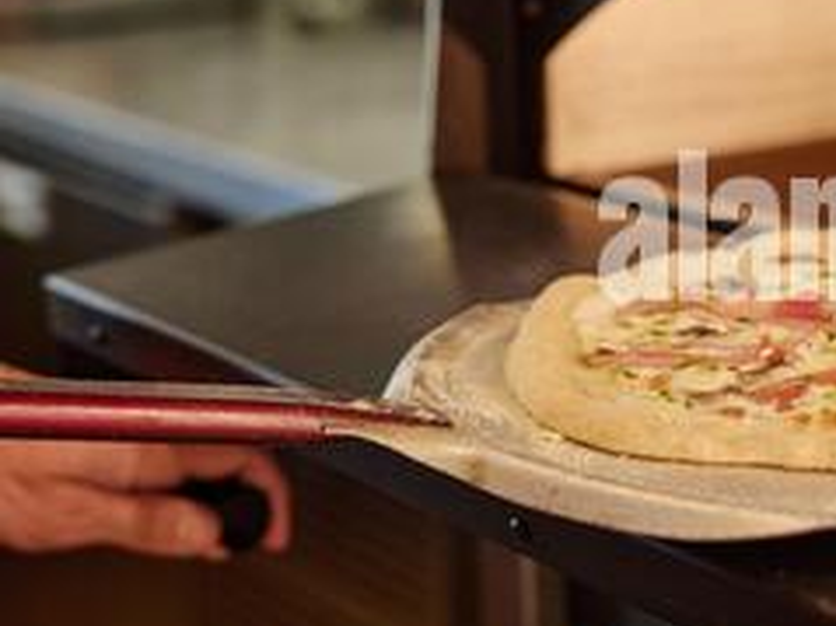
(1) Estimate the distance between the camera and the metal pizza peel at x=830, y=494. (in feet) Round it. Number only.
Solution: 4
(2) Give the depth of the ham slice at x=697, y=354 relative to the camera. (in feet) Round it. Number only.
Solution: 4
